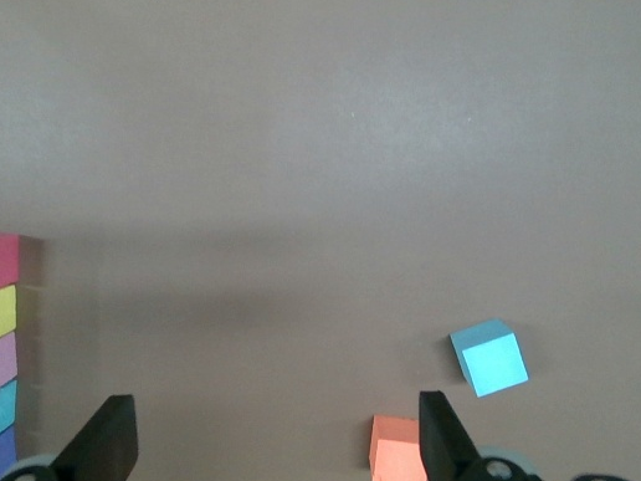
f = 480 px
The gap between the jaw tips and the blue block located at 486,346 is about forty-four centimetres.
